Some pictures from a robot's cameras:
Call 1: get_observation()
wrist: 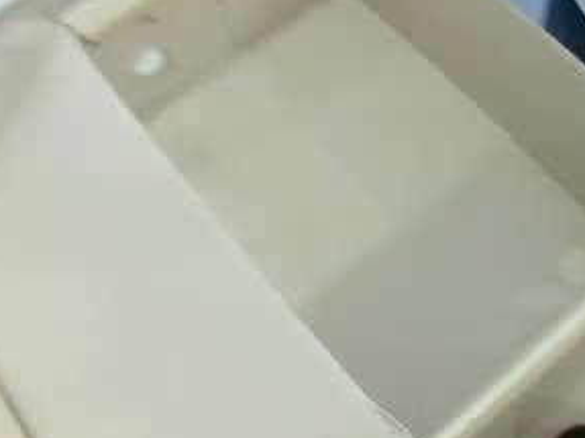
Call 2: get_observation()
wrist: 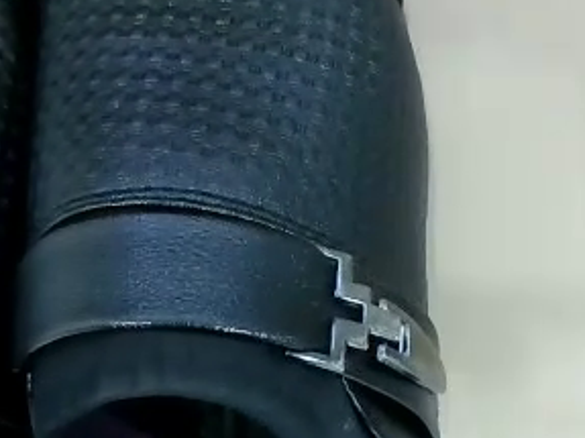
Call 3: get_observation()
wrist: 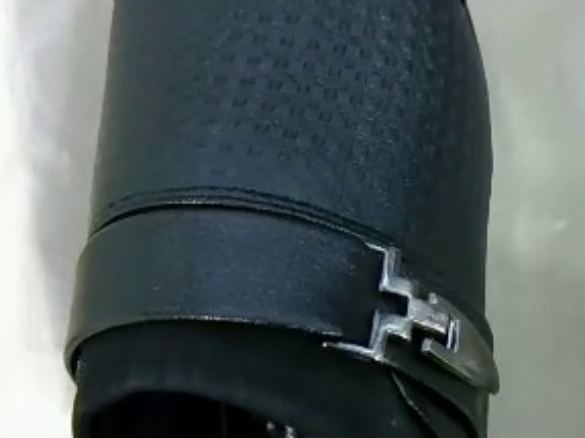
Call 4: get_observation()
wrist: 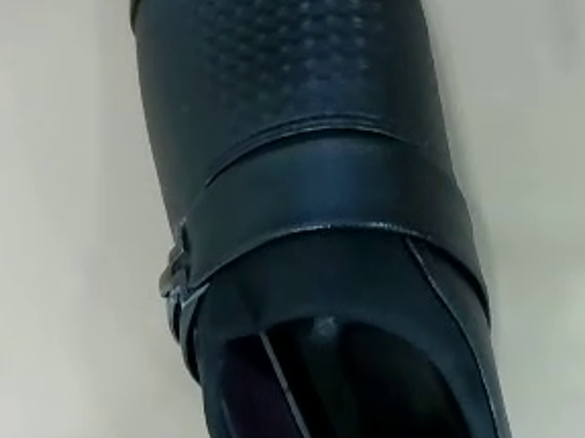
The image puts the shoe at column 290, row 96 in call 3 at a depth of 5.1 inches.
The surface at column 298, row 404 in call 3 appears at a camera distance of 4.2 inches.
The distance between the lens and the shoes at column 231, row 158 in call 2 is 5.4 inches.
